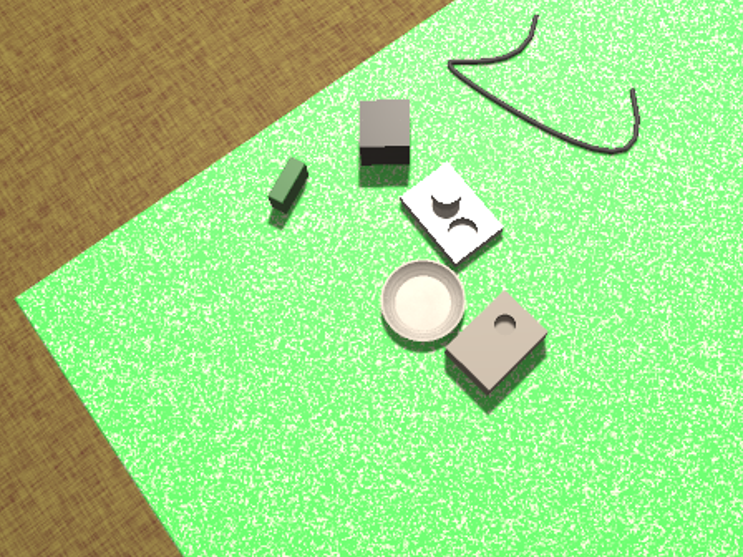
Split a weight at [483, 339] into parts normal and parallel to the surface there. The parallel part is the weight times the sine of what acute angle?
0°
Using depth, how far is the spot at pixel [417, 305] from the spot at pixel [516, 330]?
11 cm
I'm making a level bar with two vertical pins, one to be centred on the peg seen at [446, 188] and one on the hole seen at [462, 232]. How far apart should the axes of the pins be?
4 cm
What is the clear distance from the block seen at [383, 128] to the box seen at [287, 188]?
6 cm
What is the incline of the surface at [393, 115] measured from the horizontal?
0°
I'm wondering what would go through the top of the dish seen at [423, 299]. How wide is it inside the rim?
8 cm
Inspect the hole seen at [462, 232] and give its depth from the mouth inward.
1 cm
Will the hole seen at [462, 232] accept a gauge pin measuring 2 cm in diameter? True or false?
True
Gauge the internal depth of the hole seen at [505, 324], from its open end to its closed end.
1 cm
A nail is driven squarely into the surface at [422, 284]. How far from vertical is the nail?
2°
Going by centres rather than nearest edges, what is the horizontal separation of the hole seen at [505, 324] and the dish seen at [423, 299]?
9 cm
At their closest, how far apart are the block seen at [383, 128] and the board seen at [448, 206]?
3 cm
